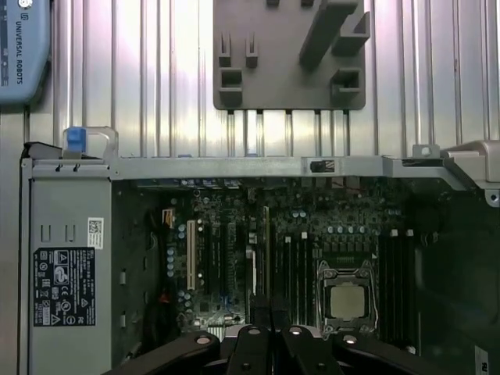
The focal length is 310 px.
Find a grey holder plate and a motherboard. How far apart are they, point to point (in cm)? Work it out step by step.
Grey holder plate: pixel (287, 54), depth ≈ 42.0 cm
Motherboard: pixel (298, 240), depth ≈ 39.7 cm
Gap in the image plane ≈ 25.0 cm
Depth gap = 42.0 − 39.7 = 2.3 cm
Total distance = √(gap in the image plane² + depth gap²) = √(25.0² + 2.3²) = 25.1 cm
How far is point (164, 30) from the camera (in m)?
0.424
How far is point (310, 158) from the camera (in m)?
0.252
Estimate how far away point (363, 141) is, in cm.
42.5
